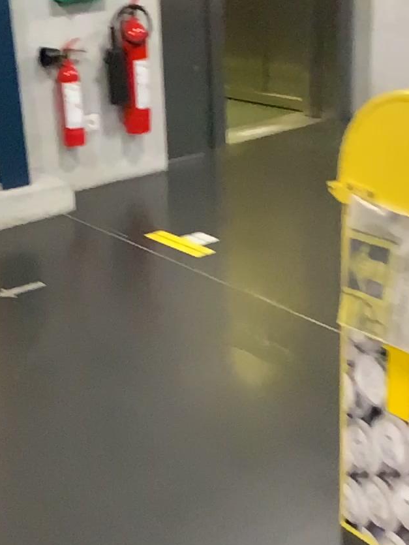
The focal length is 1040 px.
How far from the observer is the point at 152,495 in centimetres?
267

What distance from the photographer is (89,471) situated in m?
2.80

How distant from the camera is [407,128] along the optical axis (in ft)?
6.73

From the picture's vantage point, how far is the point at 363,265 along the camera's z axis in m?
2.22

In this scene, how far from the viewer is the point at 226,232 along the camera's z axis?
15.2ft

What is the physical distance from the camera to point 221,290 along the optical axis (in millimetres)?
3994

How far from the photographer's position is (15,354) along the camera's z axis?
11.6 feet

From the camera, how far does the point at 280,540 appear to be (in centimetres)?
248

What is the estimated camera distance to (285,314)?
3743 mm
